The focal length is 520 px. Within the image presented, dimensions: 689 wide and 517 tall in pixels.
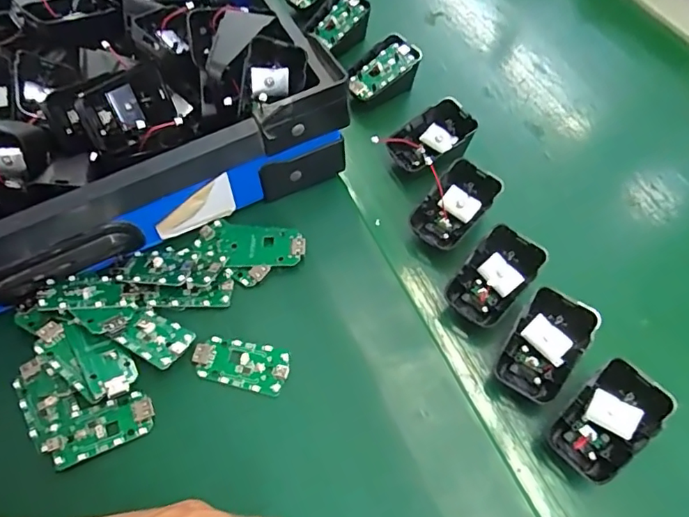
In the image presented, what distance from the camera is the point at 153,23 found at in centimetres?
39.0

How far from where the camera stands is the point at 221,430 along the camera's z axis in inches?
13.08

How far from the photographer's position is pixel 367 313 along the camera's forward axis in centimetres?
36.3

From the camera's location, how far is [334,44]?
1.662ft

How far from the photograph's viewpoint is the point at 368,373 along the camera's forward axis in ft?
1.12

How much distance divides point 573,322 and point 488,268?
0.218 ft

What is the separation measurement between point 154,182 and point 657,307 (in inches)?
18.74

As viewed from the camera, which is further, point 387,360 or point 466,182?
point 466,182

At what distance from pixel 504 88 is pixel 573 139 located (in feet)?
0.28

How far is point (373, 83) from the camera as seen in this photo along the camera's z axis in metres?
0.47

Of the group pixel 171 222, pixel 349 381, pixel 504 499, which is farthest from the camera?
pixel 171 222

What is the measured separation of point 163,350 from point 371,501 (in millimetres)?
162

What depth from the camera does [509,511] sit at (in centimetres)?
29.6

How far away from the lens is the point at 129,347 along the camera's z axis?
1.123 ft

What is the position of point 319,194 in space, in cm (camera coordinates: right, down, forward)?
(-2.0, -5.2, 41.7)

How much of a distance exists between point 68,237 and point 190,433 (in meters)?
0.15

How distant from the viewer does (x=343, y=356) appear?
34.6 centimetres

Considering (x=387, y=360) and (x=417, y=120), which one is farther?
(x=417, y=120)

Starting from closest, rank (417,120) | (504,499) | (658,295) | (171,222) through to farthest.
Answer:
(504,499)
(171,222)
(417,120)
(658,295)

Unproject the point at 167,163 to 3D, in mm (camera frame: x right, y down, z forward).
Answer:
(-114, -61, 335)

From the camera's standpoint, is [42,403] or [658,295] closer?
[42,403]

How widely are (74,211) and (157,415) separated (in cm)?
14.0

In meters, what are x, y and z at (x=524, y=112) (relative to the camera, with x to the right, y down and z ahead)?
(0.168, -0.136, 0.485)
